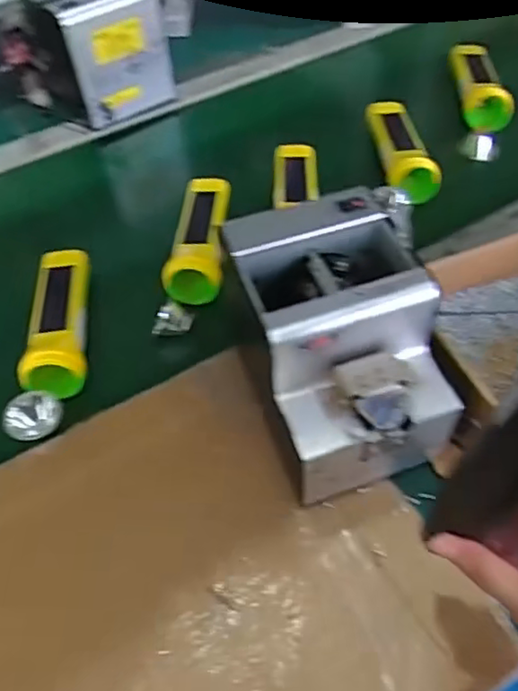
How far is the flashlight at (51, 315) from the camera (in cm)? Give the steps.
Endpoints: (79, 250), (48, 393)
True size ≈ 13.9 cm
Size in pixels = √((79 − 48)² + (393 − 250)²) = 146 px
Focal length ≈ 630 px
Depth = focal length × true size ÷ size in pixels = 630 × 13.9 ÷ 146 = 60.0 cm
